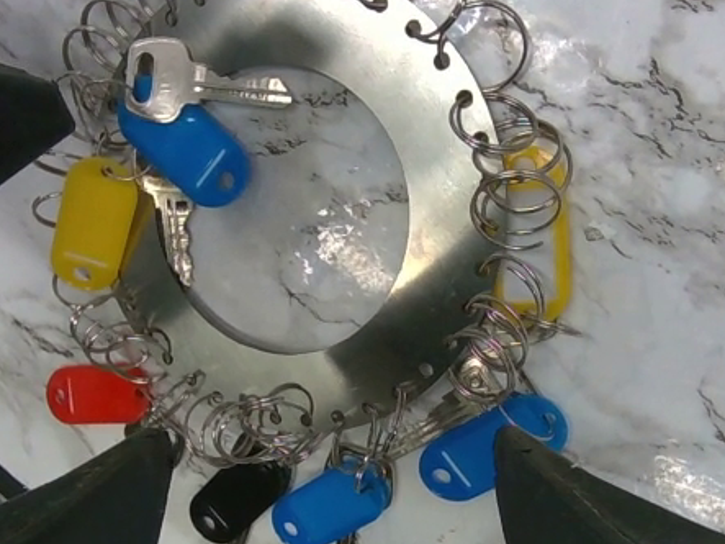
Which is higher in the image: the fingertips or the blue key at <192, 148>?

The blue key at <192, 148>.

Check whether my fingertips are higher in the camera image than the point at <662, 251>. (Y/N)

N.

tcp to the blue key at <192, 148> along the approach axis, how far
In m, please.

0.091 m.

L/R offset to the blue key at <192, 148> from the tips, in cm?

Left by 4.2 cm.

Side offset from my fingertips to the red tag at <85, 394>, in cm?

Left by 9.4 cm.

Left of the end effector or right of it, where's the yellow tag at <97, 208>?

Left.

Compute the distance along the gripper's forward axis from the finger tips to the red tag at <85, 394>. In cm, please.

6.3 cm.

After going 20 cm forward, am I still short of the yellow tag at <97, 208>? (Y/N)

N.

